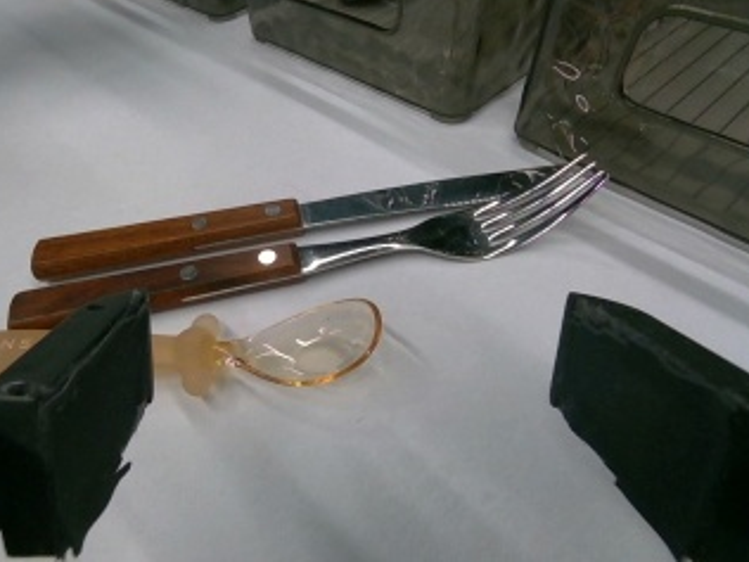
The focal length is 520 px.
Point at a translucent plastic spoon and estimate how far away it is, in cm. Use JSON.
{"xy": [321, 342], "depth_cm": 15.6}
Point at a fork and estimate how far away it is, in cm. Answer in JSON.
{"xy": [465, 235], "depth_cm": 17.6}
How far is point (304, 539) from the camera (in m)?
0.122
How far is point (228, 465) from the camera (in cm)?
13.6
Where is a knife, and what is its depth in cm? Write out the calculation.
Pixel: (138, 245)
Opposite edges: (30, 262), (540, 178)
Apparent size = √((540 - 30)² + (262 - 178)²) = 517 px
Actual size ≈ 18.7 cm
Distance from the camera = focal length × actual size / apparent size = 520 × 18.7 / 517 = 18.8 cm
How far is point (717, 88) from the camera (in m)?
0.150
